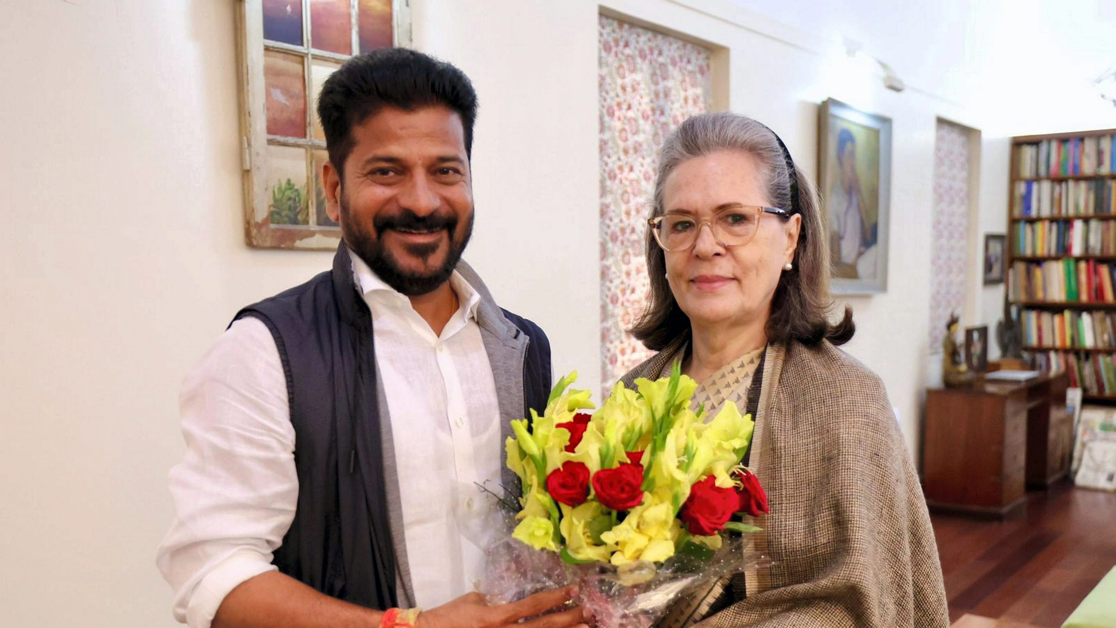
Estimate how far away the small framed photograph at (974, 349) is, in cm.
681.2
